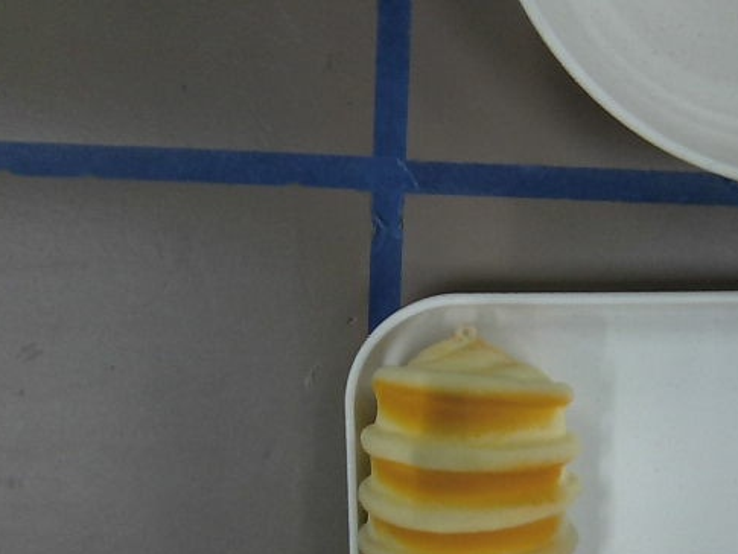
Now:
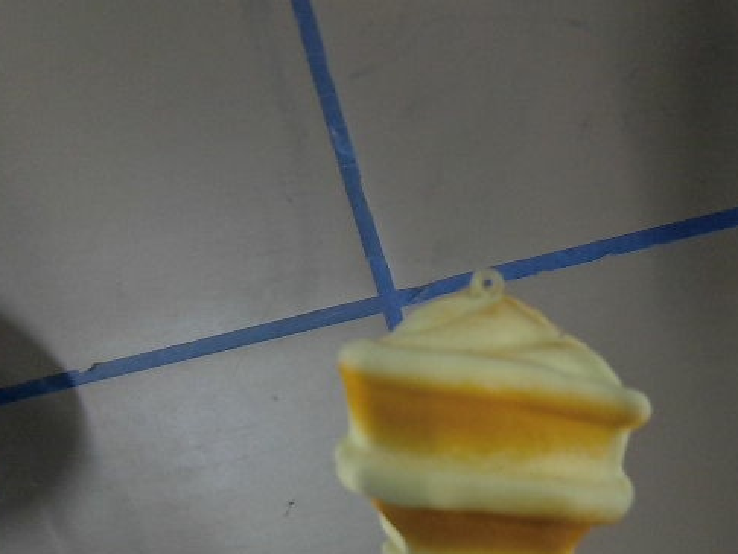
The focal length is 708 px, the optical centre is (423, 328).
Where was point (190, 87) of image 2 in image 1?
out of view
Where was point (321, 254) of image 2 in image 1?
out of view
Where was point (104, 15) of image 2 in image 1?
out of view
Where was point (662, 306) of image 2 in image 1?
[96, 287]
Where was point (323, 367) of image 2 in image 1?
out of view
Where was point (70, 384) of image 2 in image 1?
out of view
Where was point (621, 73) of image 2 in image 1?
out of view
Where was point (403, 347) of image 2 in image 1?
moved
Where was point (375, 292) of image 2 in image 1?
out of view
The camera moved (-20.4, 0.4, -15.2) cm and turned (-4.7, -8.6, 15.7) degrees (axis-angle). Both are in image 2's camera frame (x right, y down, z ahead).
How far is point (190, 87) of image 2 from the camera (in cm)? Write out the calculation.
Match in image 1: out of view, so can't triangulate
Depth by eye ≈ 36.8 cm
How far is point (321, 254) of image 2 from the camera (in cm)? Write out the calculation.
Match in image 1: out of view, so can't triangulate
Depth by eye ≈ 39.0 cm
